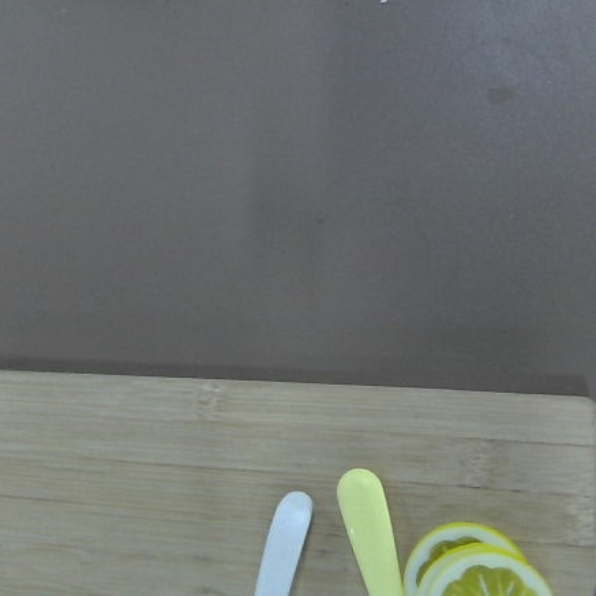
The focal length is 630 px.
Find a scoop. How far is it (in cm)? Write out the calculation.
Location: (364, 508)
Edge pixels: (349, 539), (391, 528)
Apparent span = sqrt((391 - 349)^2 + (539 - 528)^2) = 43 px
Real span ≈ 2.0 cm
Depth = focal length * real span / apparent span = 630 * 2.0 / 43 = 29.3 cm
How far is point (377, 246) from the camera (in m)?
0.326
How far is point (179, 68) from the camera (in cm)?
35.3
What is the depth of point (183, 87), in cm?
35.2
